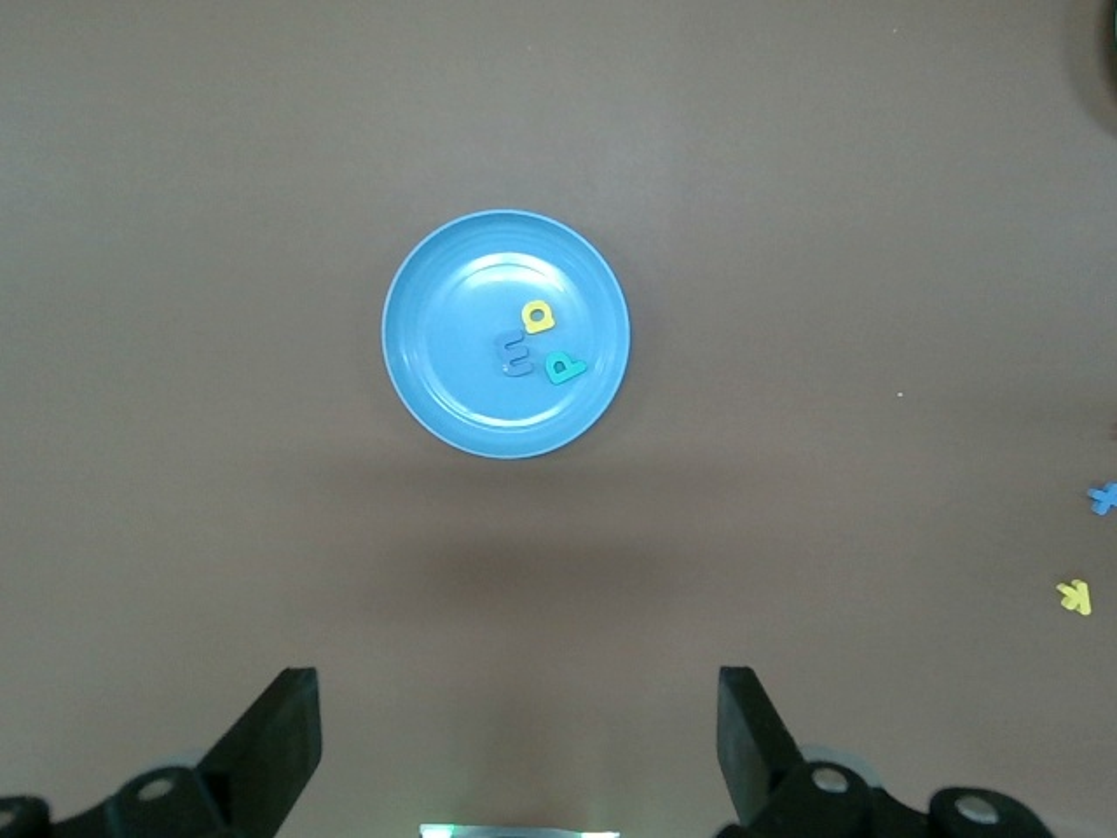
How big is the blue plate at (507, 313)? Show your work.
Physical size ≈ 19.7 cm
Opposite edges: (418, 246), (593, 421)
Size in pixels = √((593 − 418)² + (421 − 246)²) = 247 px
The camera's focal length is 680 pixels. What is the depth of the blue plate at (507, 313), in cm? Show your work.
Distance = focal length × physical size / size in pixels = 680 × 19.7 / 247 = 54.2 cm
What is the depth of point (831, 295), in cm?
56.1
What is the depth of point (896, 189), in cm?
54.6
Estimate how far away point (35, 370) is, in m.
0.564
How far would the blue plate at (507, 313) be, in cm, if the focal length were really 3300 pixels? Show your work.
Distance = focal length × physical size / size in pixels = 3300 × 19.7 / 247 = 263.2 cm
